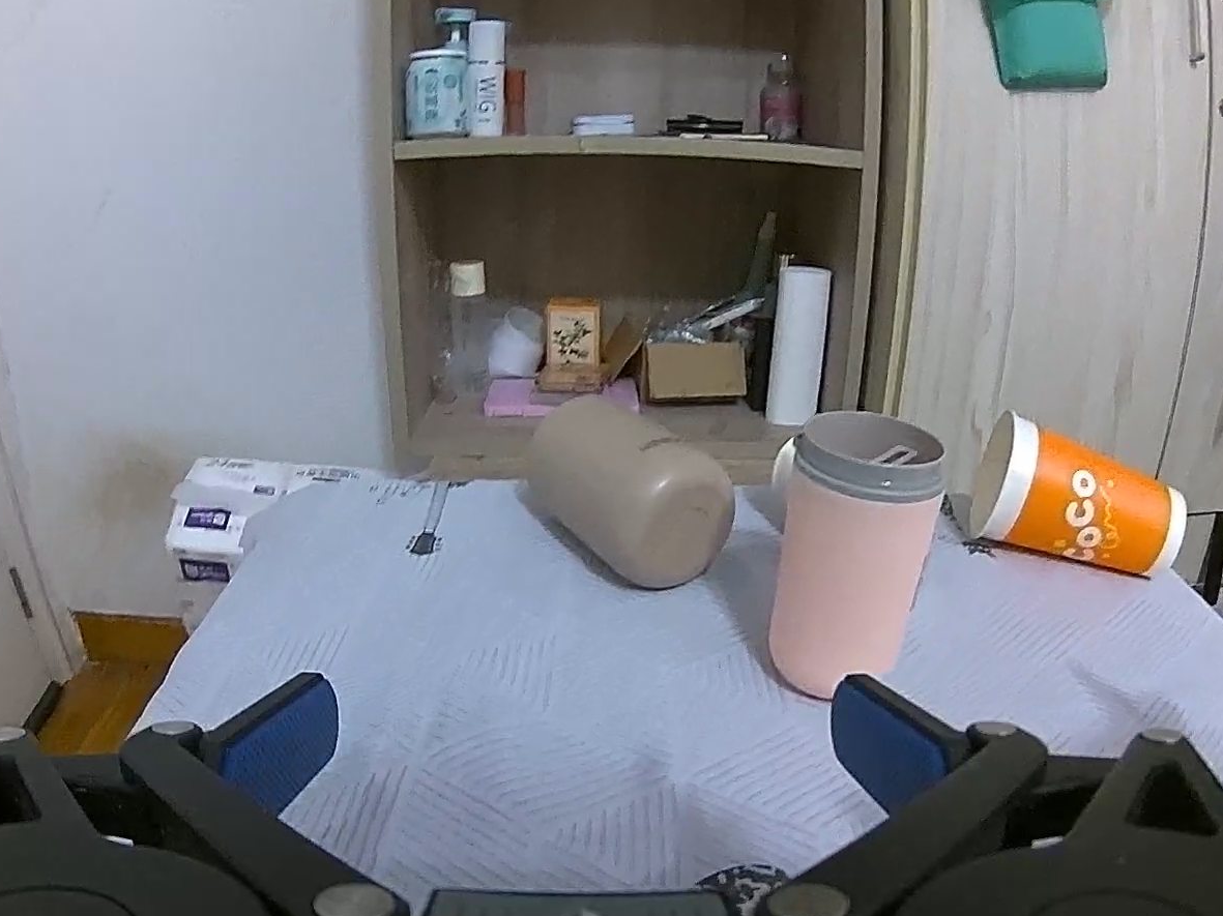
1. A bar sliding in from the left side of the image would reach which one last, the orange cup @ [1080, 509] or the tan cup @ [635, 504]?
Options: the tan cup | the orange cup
the orange cup
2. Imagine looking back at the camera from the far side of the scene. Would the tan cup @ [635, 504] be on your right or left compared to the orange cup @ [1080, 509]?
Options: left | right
right
